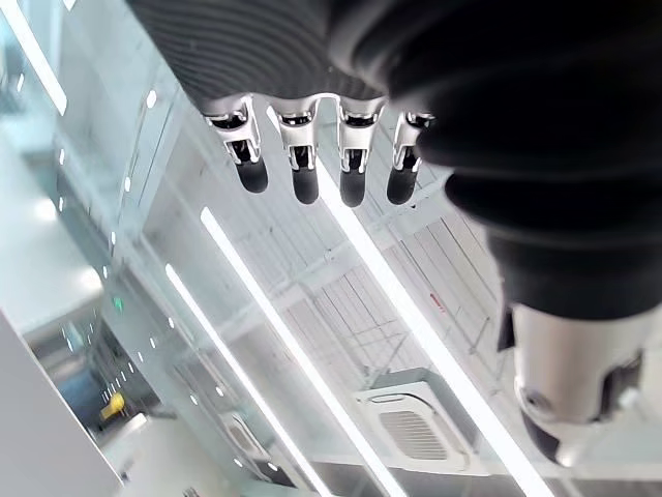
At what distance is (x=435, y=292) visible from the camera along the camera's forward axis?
6.691 ft

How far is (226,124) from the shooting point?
0.434ft

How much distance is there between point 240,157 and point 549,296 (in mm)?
148

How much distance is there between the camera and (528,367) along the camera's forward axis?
0.223 ft

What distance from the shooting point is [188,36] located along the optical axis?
0.067m

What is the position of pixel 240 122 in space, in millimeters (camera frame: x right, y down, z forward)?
(-42, -56, 131)

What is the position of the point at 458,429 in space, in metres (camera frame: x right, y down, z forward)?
(0.721, 1.048, 1.934)

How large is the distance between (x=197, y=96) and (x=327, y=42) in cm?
4.7

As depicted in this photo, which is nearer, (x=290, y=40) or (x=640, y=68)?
(x=640, y=68)

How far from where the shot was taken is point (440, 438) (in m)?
2.018

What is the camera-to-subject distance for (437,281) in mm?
2012

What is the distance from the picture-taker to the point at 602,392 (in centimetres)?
6.1

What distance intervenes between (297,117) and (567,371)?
111 millimetres

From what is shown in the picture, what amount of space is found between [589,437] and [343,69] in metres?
0.103

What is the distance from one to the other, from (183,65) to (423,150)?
6.1cm

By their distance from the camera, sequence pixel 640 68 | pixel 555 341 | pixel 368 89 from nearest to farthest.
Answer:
pixel 640 68, pixel 555 341, pixel 368 89

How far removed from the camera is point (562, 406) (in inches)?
2.63

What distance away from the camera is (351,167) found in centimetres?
17.1

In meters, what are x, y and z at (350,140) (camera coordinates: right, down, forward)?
(0.004, -0.056, 0.150)

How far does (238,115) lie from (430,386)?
2.084 m

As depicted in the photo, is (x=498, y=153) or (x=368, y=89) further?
(x=368, y=89)

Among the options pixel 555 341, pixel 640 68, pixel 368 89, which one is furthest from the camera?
pixel 368 89

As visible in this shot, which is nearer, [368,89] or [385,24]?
[385,24]
